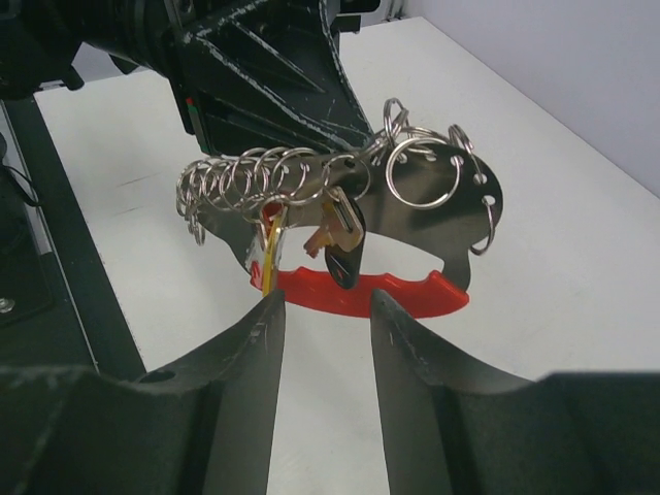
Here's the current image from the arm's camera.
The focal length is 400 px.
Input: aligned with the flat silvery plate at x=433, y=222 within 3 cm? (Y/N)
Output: N
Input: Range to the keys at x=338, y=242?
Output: About 15.4 cm from the camera.
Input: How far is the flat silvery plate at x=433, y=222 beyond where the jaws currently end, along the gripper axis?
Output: Still 1.6 cm.
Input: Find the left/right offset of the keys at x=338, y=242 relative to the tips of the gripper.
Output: Estimate: 0.4 cm right.
